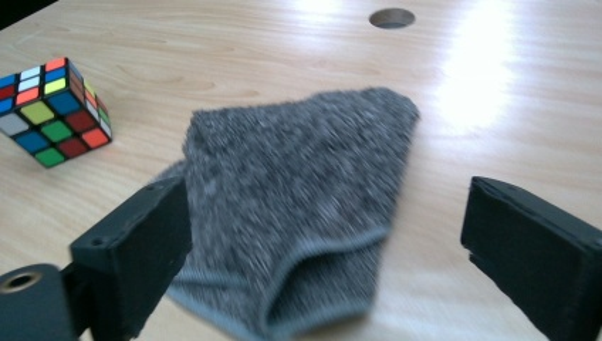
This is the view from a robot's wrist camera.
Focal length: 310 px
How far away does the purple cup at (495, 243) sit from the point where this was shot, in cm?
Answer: No purple cup visible.
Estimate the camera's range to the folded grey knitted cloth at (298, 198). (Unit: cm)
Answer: 19.4 cm.
